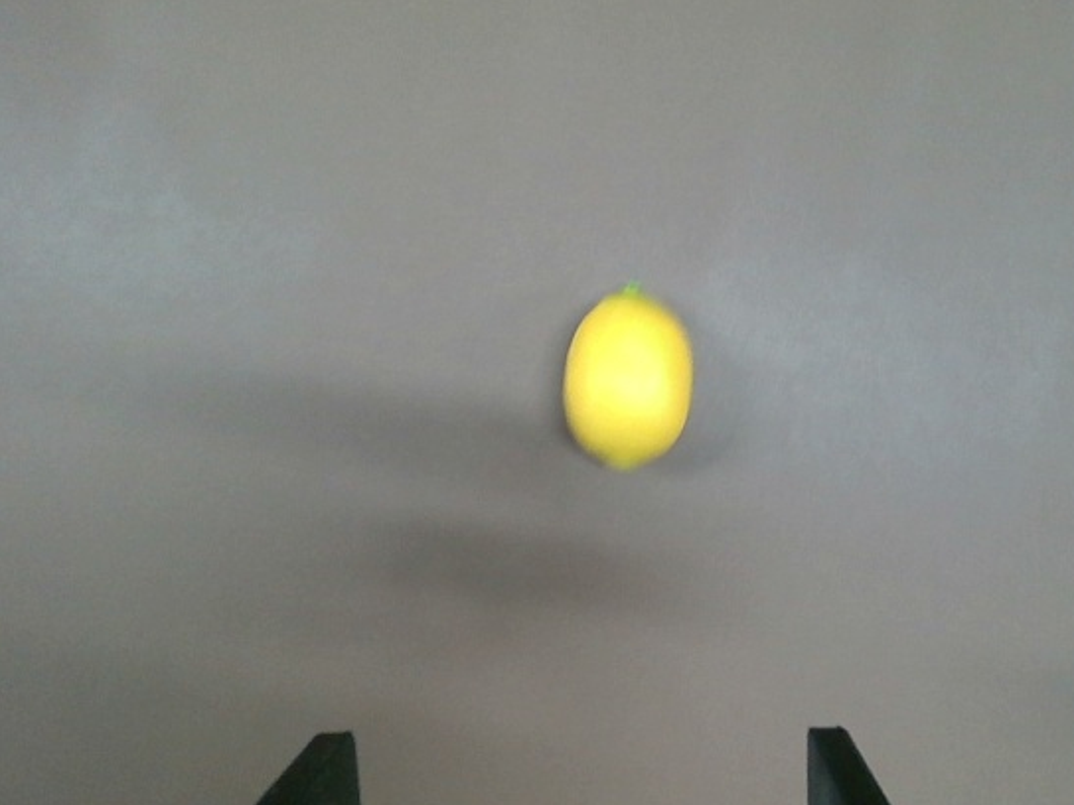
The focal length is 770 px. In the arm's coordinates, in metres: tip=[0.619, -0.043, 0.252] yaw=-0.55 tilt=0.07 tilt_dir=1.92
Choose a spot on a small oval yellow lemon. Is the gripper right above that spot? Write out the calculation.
Small oval yellow lemon: at (626, 369)
Spot straight below the gripper: (633, 538)
Error right in the image ≈ 0.001 m
Error up in the image ≈ 0.086 m
Image right, in the arm's axes = (cos(yaw), sin(yaw)) = (cos(-0.55), sin(-0.55)) = (0.853, -0.523)
Image up, in the arm's axes = (-sin(yaw), cos(yaw)) = (0.523, 0.853)
Move = error right · image right + error up · image up = 0.001 · (0.853, -0.523) + 0.086 · (0.523, 0.853) = (0.046, 0.073) m
Target = tip + move = (0.619, -0.043) + (0.046, 0.073) = (0.665, 0.030) m
Distance to move = √(0.046² + 0.073²) = 0.086 m
Lined up (within 0.02 m)? 0.086 ≥ 0.02, so no
